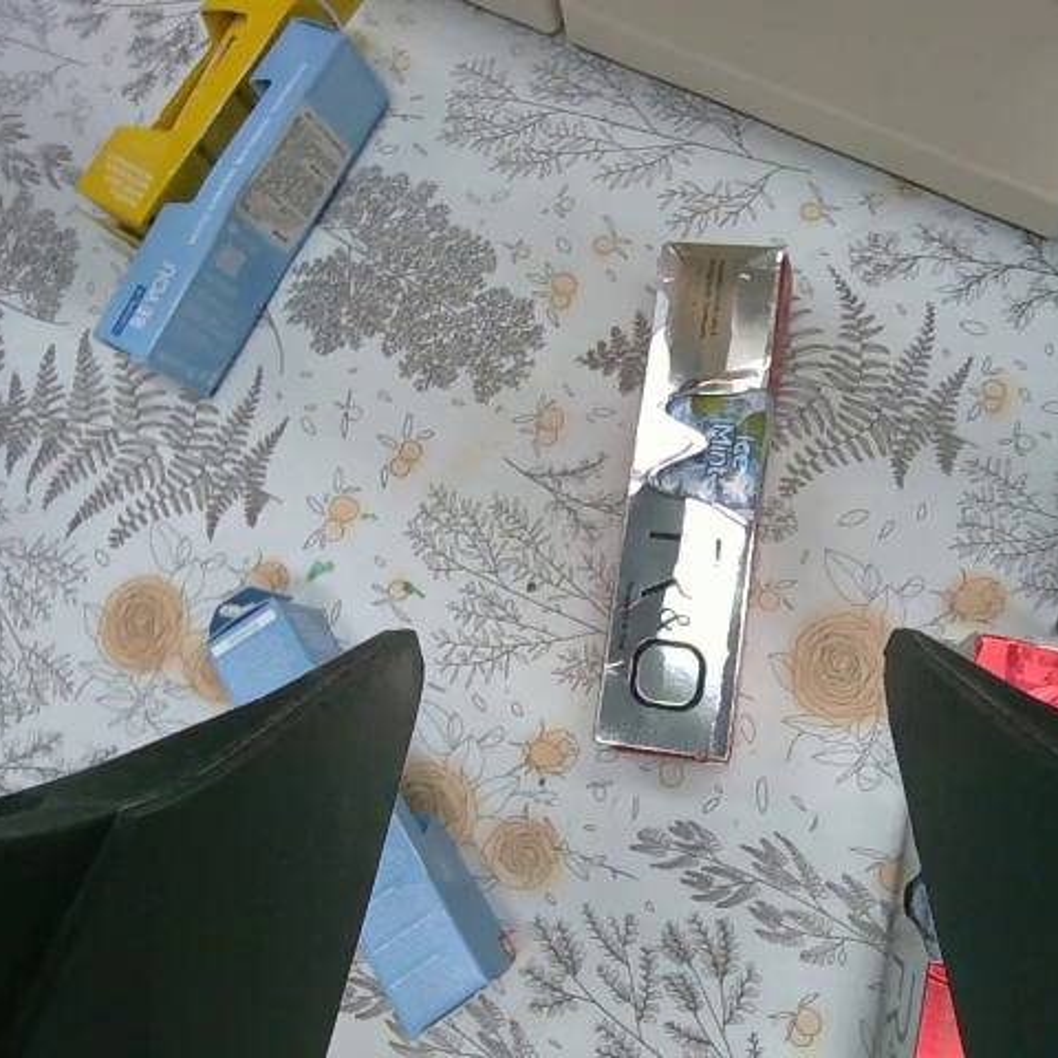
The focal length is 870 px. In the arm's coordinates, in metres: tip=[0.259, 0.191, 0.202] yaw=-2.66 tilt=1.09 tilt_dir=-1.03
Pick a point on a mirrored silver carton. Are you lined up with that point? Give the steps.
Mirrored silver carton: at (724, 296)
Where the gripper would land if it went straight down: (705, 686)
Gap right in the image ≈ 0.007 m
Gap up in the image ≈ 0.139 m
Image right, in the arm's axes = (cos(yaw), sin(yaw)) = (cos(-2.66), sin(-2.66)) = (-0.886, -0.463)
Image up, in the arm's axes = (-sin(yaw), cos(yaw)) = (0.463, -0.886)
Move = gap right * image right + gap up * image up = 0.007 * (-0.886, -0.463) + 0.139 * (0.463, -0.886) = (0.058, -0.126) m
New position = tip + move = (0.259, 0.191) + (0.058, -0.126) = (0.317, 0.065) m
Length of the move = sqrt(0.058^2 + (-0.126)^2) = 0.139 m
Lined up (within 0.02 m)? 0.139 >= 0.02, so no
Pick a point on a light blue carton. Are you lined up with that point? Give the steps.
Light blue carton: at (208, 265)
Where the gripper would land if it went straight down: (705, 686)
Gap right in the image ≈ -0.200 m
Gap up in the image ≈ 0.166 m
Image right, in the arm's axes = (cos(yaw), sin(yaw)) = (cos(-2.66), sin(-2.66)) = (-0.886, -0.463)
Image up, in the arm's axes = (-sin(yaw), cos(yaw)) = (0.463, -0.886)
Move = gap right * image right + gap up * image up = -0.200 * (-0.886, -0.463) + 0.166 * (0.463, -0.886) = (0.254, -0.054) m
New position = tip + move = (0.259, 0.191) + (0.254, -0.054) = (0.513, 0.137) m
Length of the move = sqrt(0.254^2 + (-0.054)^2) = 0.260 m
Lined up (within 0.02 m)? 0.260 >= 0.02, so no
